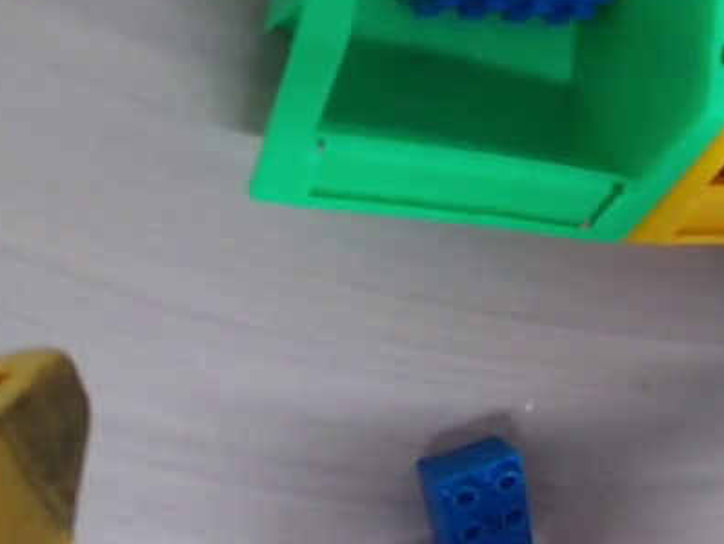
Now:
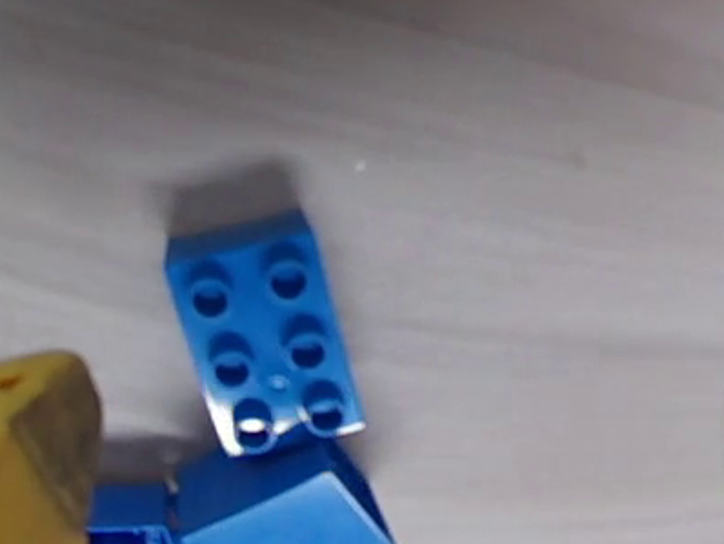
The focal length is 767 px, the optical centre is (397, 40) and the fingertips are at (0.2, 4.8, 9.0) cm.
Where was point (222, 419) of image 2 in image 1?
out of view
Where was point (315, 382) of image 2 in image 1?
[515, 534]
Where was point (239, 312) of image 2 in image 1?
[480, 501]
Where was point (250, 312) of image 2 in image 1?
[486, 501]
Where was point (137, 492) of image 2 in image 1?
out of view
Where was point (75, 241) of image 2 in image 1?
[364, 468]
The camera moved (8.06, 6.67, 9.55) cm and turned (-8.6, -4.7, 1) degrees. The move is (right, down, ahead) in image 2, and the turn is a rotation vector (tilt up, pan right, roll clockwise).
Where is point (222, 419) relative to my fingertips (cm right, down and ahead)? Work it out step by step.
In image 1: out of view, so can't triangulate
Depth by eye ~ 14.2 cm
Right of the camera ~ -3.7 cm
Down from the camera ~ 8.0 cm
From the fingertips = (right, down, depth) - fingertips = (-3.7, 8.0, 14.2) - (0.2, 4.8, 9.0) = (-3.9, 3.2, 5.2) cm
Between the fingers? no
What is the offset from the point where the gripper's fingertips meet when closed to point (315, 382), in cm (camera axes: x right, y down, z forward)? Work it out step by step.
In image 1: (515, 534)
Lens distortion: too large to triangulate
Depth by eye ~ 14.6 cm
Right of the camera ~ -1.7 cm
Down from the camera ~ 7.1 cm
From the fingertips = (right, down, depth) - fingertips = (-1.7, 7.1, 14.6) - (0.2, 4.8, 9.0) = (-1.9, 2.3, 5.6) cm
Between the fingers? no
